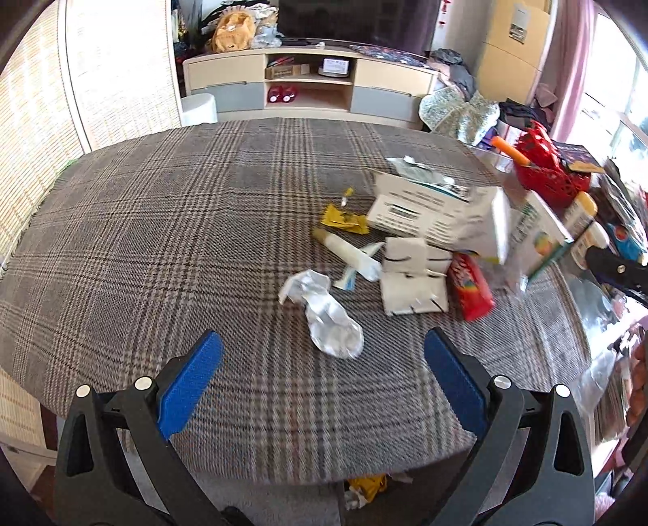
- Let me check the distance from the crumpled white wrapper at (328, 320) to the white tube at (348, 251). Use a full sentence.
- The white tube at (348, 251) lies at a distance from the crumpled white wrapper at (328, 320) of about 5.3 cm.
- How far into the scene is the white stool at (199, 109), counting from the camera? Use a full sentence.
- The white stool at (199, 109) appears at a camera distance of 90.9 cm.
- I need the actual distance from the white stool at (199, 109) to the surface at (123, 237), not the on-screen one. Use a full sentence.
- Measured point to point, the white stool at (199, 109) and the surface at (123, 237) are 103.2 cm apart.
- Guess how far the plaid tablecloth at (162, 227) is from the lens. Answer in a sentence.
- The camera's distance to the plaid tablecloth at (162, 227) comes out to 23.7 cm.
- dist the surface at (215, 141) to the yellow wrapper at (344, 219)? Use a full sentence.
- From the surface at (215, 141) to the yellow wrapper at (344, 219) it is 28.6 cm.
